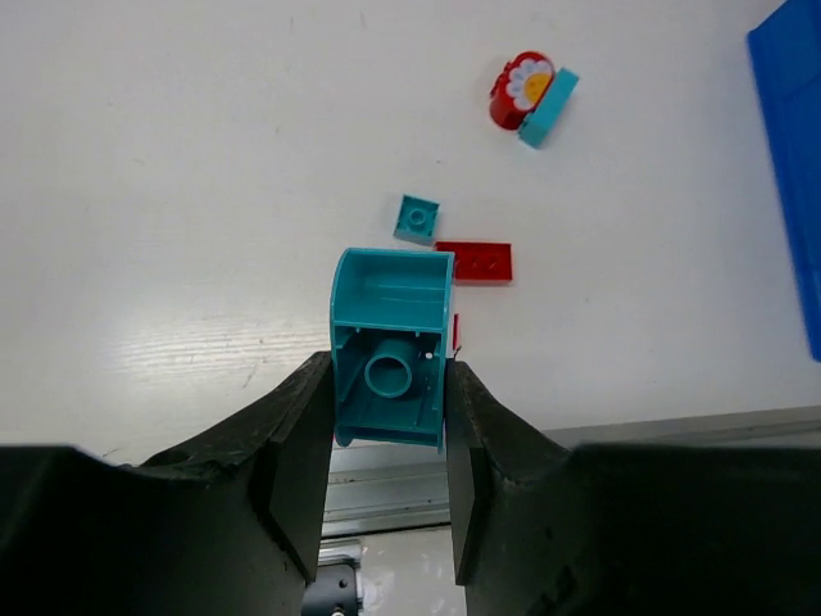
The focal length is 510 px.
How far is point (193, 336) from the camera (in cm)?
39.9
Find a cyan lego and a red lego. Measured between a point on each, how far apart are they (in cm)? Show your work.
Cyan lego: pixel (391, 294), depth ≈ 14.9 cm
Red lego: pixel (482, 262), depth ≈ 41.5 cm
Offset across the image ≈ 7.4 cm
Depth offset = 41.5 − 14.9 = 26.6 cm
Total distance = √(offset across the image² + depth offset²) = √(7.4² + 26.6²) = 27.6 cm
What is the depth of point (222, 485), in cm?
5.9
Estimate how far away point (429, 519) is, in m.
0.40
